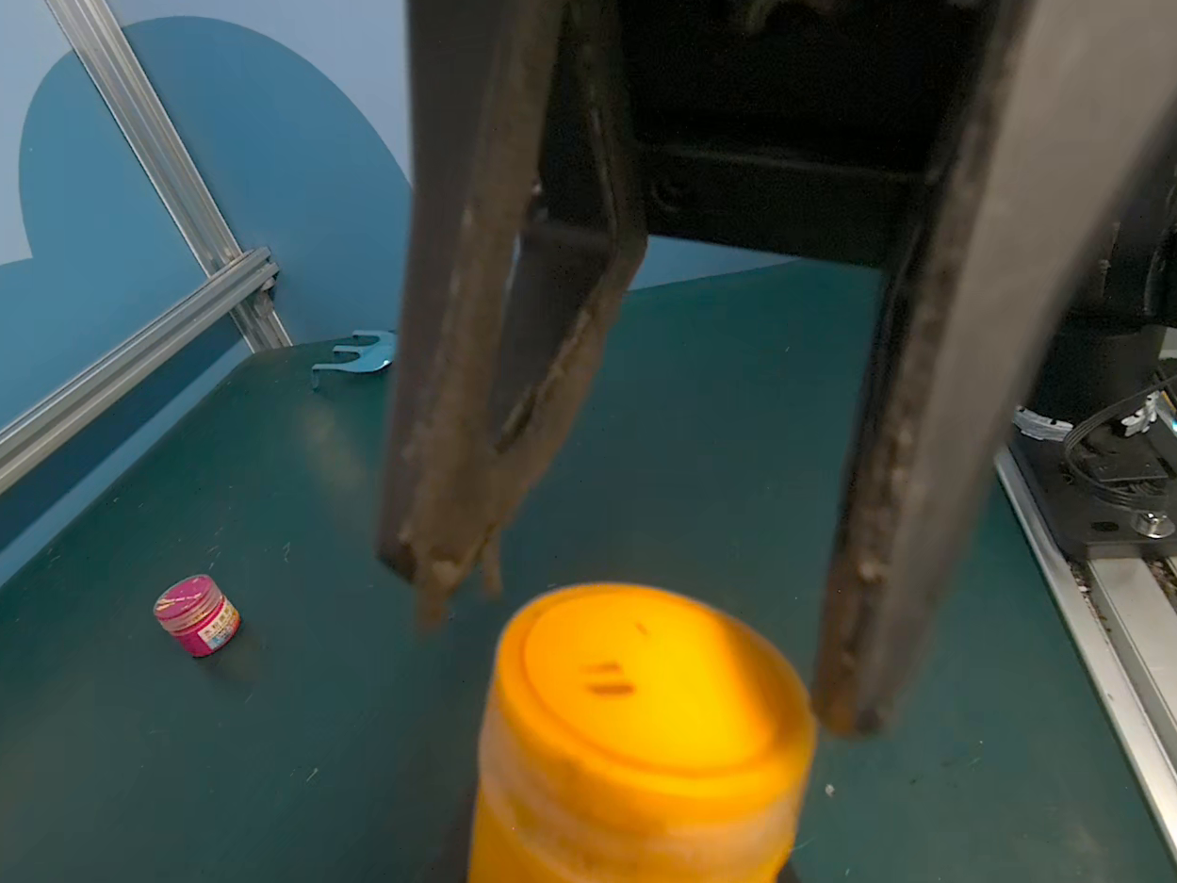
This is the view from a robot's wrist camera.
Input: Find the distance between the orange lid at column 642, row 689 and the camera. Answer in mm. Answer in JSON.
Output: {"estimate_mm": 65}
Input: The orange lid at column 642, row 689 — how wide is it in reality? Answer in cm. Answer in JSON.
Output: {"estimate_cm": 3.2}
